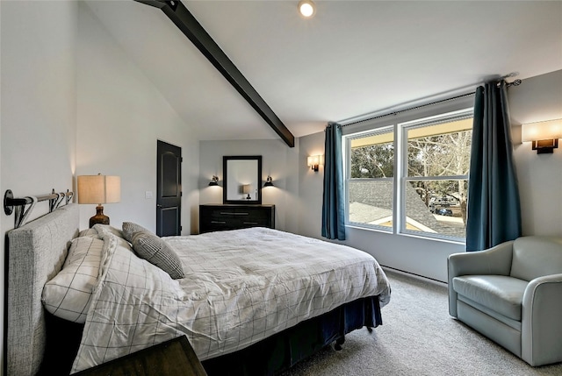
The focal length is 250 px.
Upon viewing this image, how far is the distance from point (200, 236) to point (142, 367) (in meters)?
1.85

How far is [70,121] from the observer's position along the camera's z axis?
2.34 m

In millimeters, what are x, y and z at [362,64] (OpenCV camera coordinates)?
(960, -1464, 2988)

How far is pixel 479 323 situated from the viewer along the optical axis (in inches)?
83.4

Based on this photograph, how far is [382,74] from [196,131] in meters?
3.78

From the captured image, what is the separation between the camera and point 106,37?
126 inches

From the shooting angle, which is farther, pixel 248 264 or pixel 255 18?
pixel 255 18

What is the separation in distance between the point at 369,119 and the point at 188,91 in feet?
9.87

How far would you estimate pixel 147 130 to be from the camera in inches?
154

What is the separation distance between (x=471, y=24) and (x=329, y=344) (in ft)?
9.63

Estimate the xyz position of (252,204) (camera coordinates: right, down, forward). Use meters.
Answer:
(-0.60, 0.35, 5.36)

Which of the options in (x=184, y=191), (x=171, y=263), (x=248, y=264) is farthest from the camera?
(x=184, y=191)

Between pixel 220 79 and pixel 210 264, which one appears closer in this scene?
pixel 210 264

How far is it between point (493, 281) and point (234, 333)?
2179 millimetres

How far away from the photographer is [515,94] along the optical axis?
2.63 metres

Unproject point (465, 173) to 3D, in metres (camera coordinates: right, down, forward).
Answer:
(2.28, -0.18, 3.12)

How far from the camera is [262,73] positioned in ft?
11.8

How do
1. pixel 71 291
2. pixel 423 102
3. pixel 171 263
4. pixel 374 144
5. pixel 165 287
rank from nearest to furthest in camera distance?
1. pixel 71 291
2. pixel 165 287
3. pixel 171 263
4. pixel 423 102
5. pixel 374 144

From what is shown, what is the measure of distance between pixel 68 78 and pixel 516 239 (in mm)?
4355

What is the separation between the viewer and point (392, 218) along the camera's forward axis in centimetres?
384

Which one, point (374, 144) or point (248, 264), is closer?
point (248, 264)

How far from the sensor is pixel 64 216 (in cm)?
151

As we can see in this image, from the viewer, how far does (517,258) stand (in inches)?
91.6
